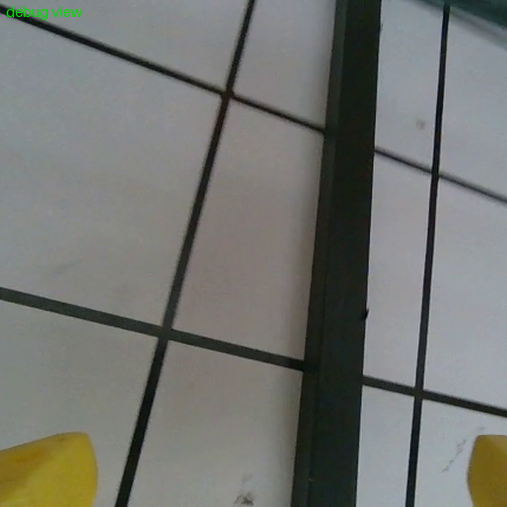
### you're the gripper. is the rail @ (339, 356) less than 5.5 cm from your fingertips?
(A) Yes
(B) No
(B) No

